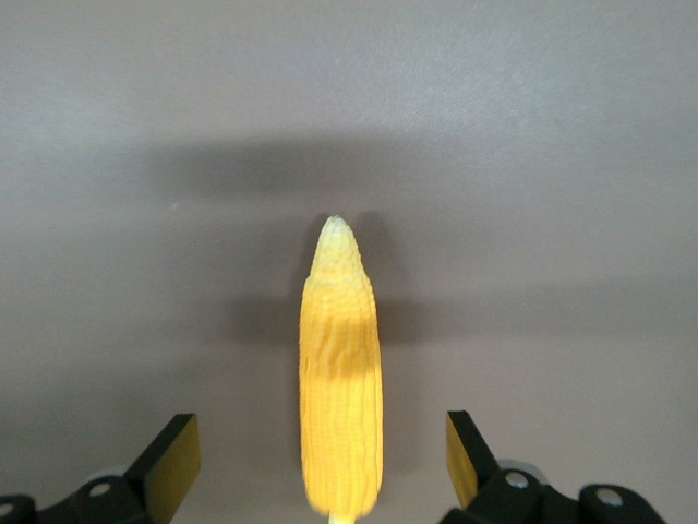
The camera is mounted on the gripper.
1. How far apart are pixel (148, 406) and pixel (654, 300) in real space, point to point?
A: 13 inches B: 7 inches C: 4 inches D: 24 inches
A
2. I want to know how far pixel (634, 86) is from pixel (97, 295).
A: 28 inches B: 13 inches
B
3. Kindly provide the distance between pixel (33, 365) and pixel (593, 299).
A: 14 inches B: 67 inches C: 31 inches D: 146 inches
A
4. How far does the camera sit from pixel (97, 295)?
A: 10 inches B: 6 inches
A
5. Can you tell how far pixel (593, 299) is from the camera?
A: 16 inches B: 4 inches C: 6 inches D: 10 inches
D
